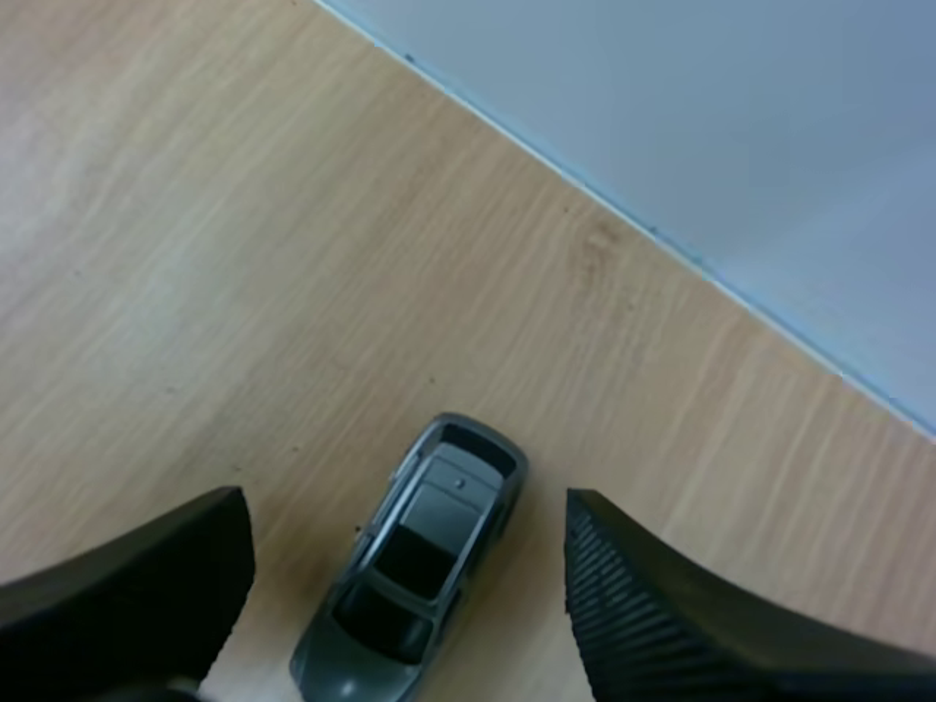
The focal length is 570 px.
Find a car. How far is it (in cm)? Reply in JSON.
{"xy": [372, 639], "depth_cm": 11.0}
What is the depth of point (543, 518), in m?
0.136
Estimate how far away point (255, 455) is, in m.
0.131
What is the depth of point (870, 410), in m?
0.150
